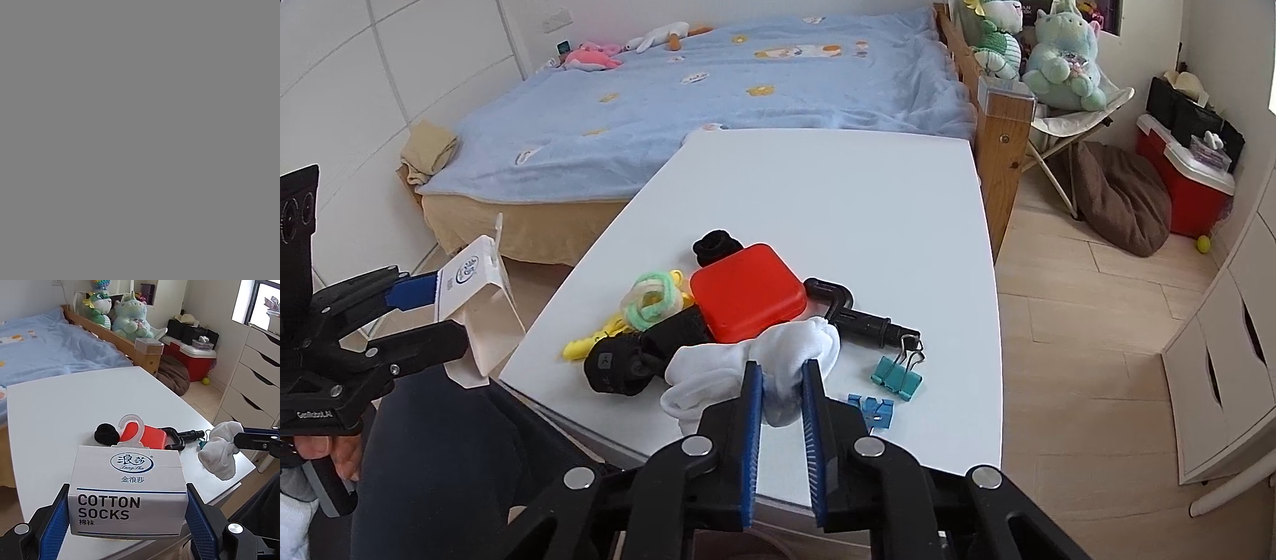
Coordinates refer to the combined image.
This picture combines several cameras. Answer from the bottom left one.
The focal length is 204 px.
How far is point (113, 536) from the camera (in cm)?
10.8
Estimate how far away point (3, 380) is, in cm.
49.0
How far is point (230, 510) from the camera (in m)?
0.785
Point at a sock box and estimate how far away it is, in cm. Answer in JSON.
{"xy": [126, 495], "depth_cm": 10.2}
